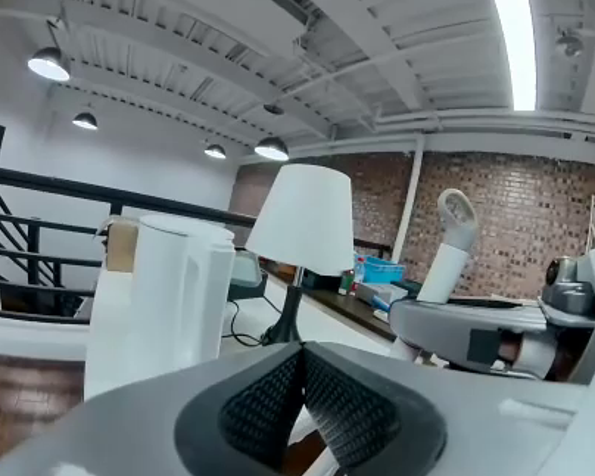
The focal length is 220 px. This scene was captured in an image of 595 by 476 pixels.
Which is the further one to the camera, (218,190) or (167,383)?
(218,190)

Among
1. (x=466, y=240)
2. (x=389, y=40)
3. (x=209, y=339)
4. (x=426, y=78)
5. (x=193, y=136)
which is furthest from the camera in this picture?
(x=193, y=136)

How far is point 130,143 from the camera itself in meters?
3.889

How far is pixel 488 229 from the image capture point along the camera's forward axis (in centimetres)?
207.5

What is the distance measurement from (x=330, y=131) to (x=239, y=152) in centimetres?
268.4

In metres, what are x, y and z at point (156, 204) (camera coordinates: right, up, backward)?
(-0.758, 0.183, -1.077)

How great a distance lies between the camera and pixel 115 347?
0.280m

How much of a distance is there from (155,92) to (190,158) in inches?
68.41

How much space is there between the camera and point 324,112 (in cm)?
351.8

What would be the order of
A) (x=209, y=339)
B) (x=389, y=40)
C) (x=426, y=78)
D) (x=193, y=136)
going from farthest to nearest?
(x=193, y=136) > (x=426, y=78) > (x=389, y=40) > (x=209, y=339)

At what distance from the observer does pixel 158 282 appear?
23.9 centimetres

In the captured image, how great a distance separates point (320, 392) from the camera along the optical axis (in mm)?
91

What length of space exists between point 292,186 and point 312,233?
3.54 inches

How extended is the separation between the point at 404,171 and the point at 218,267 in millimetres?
3313

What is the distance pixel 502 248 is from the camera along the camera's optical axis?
193.7 cm

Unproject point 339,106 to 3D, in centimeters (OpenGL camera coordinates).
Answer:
(66.7, 208.8, -320.7)

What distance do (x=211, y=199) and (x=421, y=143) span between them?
4619 millimetres

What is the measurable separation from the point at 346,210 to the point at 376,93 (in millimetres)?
3022

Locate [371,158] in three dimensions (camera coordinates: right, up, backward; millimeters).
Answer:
(1188, 1274, -3344)

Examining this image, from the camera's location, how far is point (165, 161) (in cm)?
441.8

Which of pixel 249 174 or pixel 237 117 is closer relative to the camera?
pixel 237 117

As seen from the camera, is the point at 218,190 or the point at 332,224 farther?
the point at 218,190

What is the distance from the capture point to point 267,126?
14.616 feet
